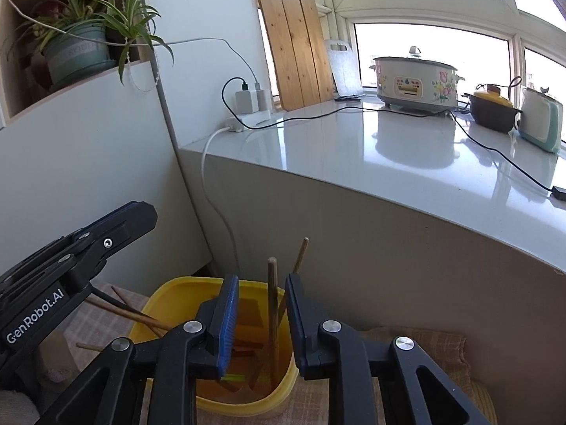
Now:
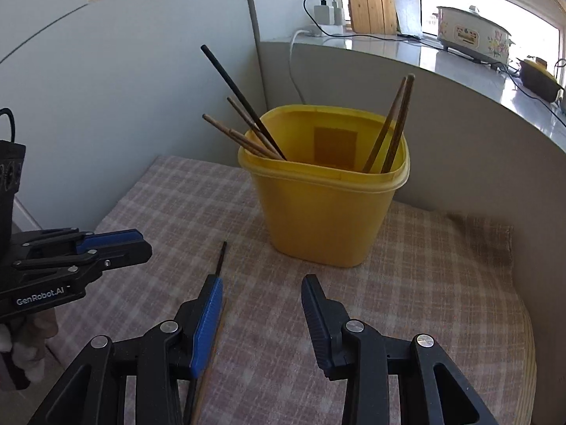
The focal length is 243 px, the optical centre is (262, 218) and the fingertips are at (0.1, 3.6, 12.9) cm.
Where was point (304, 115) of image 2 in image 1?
[196, 286]
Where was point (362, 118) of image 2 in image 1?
[257, 287]
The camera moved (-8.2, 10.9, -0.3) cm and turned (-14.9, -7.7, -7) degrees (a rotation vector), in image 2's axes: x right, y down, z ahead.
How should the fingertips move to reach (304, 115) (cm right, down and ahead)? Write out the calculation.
In image 1: (196, 286)
Lens distortion: too large to triangulate
Estimated depth ≈ 24.2 cm
Right of the camera ≈ 4.6 cm
Down from the camera ≈ -11.0 cm
From the fingertips = (right, down, depth) − fingertips = (4.6, -11.0, 24.2) − (0.1, 3.6, 12.9) = (4.5, -14.6, 11.3) cm
Would the fingertips close on that exact spot? no
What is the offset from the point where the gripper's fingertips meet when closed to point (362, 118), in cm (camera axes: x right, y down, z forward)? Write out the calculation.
In image 1: (257, 287)
Lens distortion: too large to triangulate
Estimated depth ≈ 21.8 cm
Right of the camera ≈ 10.3 cm
Down from the camera ≈ -10.3 cm
From the fingertips = (right, down, depth) − fingertips = (10.3, -10.3, 21.8) − (0.1, 3.6, 12.9) = (10.2, -13.9, 8.9) cm
Would the fingertips close on that exact spot? no
